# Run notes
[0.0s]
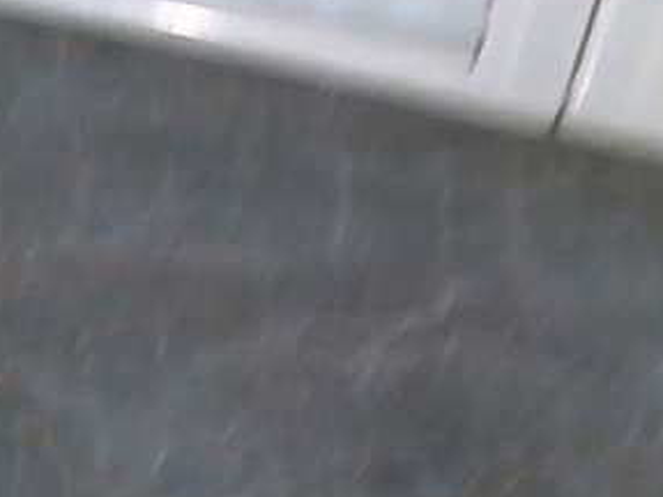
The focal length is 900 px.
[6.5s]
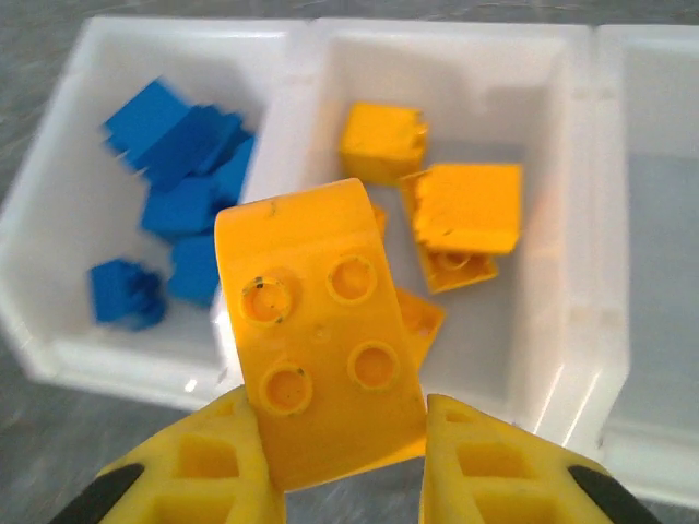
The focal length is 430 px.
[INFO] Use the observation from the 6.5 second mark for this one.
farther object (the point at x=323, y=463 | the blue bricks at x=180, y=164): blue bricks at x=180, y=164
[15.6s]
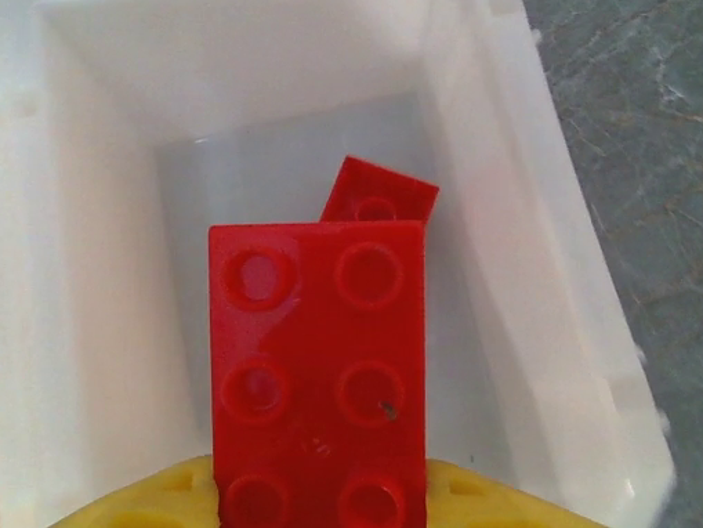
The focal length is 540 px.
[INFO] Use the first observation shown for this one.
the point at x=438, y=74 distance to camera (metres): 0.160
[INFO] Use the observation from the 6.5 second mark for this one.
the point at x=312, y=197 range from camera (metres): 0.086
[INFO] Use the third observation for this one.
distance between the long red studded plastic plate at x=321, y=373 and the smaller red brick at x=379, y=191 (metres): 0.106
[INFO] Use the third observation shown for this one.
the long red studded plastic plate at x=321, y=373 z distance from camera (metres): 0.075
